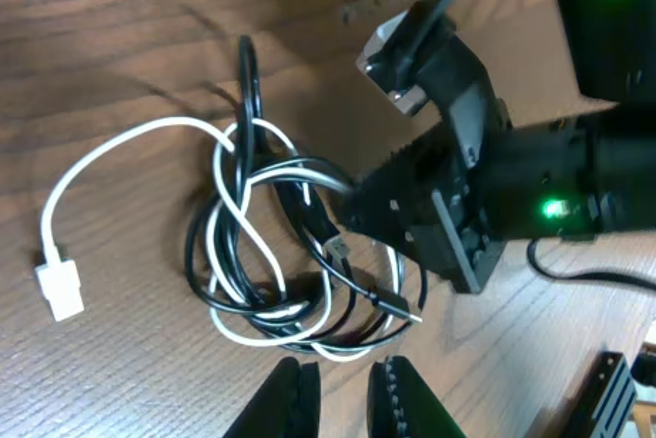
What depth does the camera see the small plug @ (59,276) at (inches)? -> 8.0 inches
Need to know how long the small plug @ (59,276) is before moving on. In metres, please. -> 0.025 metres
